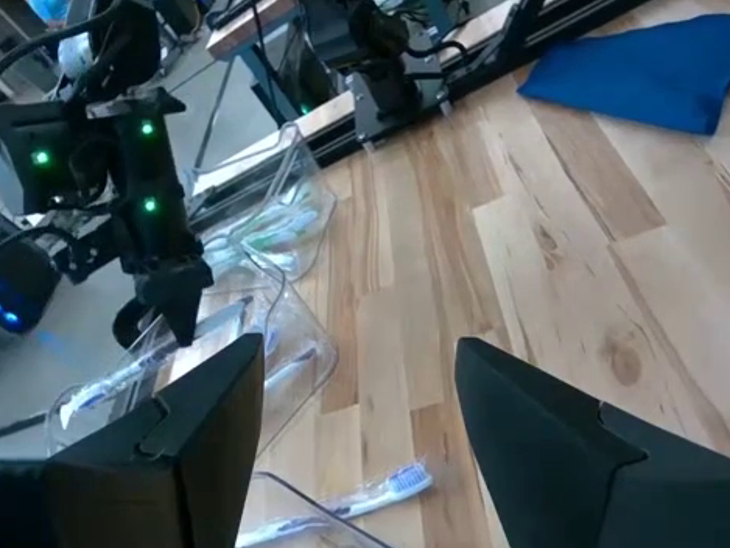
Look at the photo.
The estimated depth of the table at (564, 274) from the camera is 0.42 m.
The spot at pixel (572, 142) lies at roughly 0.50 m from the camera.
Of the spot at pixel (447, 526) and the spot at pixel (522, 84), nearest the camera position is the spot at pixel (447, 526).
